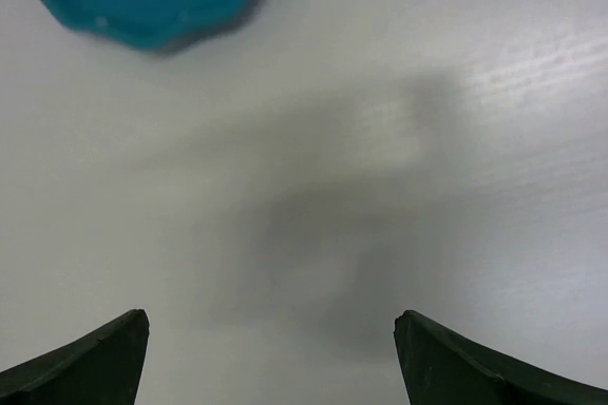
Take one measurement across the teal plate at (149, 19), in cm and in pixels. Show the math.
True span: about 9.5 cm
Edges: (63, 25), (235, 25)
Span in pixels = 235 - 63 = 172 px
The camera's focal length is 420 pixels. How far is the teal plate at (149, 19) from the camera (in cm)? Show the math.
Depth = focal length * true span / span in pixels = 420 * 9.5 / 172 = 23.2 cm
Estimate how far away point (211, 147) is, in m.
0.24
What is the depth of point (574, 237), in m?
0.19
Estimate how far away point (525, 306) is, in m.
0.21
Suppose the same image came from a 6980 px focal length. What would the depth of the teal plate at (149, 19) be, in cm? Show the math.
Depth = focal length * true span / span in pixels = 6980 * 9.5 / 172 = 385.5 cm
